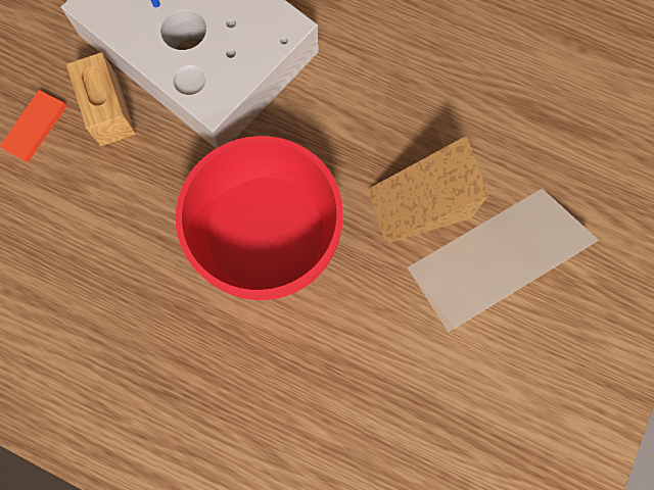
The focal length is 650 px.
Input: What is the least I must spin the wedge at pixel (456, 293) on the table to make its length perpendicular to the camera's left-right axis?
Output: 59 degrees
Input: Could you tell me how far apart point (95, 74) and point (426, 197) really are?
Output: 31 centimetres
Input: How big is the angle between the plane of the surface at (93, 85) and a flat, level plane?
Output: 0 degrees
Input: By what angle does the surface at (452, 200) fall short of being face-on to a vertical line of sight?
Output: 39 degrees
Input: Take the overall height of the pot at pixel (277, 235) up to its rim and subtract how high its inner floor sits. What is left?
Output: 5 centimetres
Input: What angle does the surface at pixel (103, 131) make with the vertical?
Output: 0 degrees
